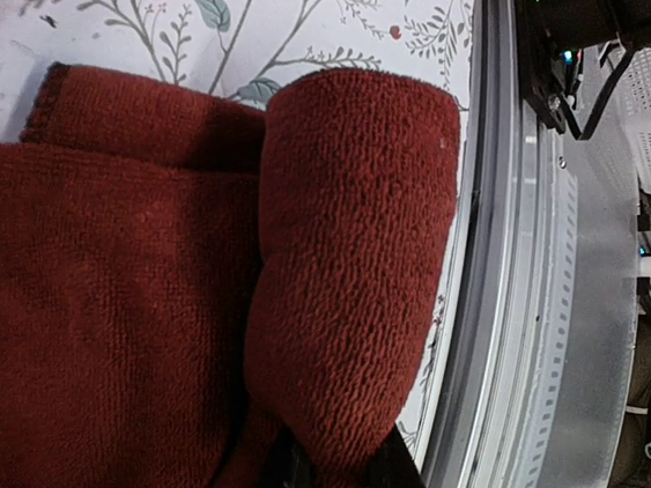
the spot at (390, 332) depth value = 7.3 cm
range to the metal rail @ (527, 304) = 22.1 cm
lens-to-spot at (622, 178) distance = 44.9 cm
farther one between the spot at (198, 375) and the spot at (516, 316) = the spot at (516, 316)
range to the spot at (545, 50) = 25.1 cm
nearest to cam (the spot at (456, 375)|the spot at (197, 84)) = the spot at (197, 84)
